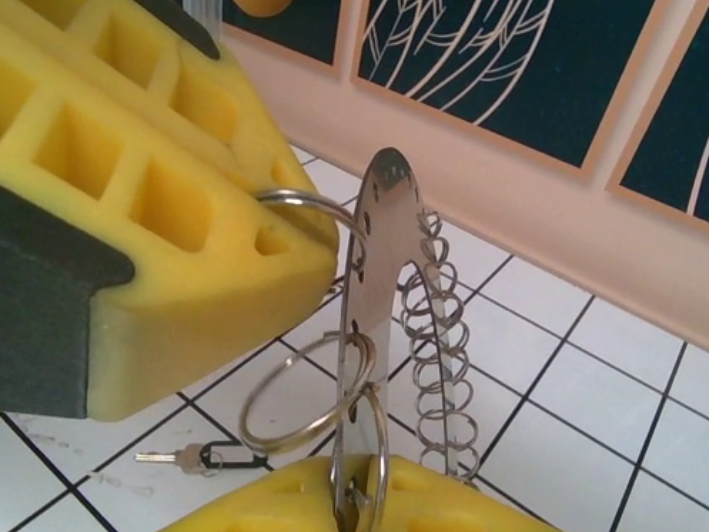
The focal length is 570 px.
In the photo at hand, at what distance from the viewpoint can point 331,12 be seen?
729 millimetres

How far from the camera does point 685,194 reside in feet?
1.864

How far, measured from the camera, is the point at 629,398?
0.509 m

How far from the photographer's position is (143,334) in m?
0.062

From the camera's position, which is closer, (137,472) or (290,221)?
(290,221)

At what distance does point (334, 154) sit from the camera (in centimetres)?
81.4

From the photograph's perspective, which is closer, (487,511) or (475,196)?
(487,511)

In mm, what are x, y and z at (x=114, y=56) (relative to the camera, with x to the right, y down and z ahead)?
(-33, -29, 77)

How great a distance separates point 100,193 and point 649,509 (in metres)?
0.472

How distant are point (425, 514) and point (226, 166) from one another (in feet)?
0.171

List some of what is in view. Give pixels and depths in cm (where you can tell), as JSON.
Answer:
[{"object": "keyring", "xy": [315, 200]}, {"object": "tiny key", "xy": [183, 459], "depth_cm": 38.7}]

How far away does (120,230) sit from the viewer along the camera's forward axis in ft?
0.196

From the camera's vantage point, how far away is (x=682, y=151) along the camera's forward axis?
555mm

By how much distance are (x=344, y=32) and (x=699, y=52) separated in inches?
15.85

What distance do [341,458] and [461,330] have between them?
1.570 feet

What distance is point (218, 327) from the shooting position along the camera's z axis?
2.86 inches

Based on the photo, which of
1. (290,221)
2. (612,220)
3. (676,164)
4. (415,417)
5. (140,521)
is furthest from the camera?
(612,220)

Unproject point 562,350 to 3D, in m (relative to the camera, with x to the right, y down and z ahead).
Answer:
(0.201, 0.082, 0.547)
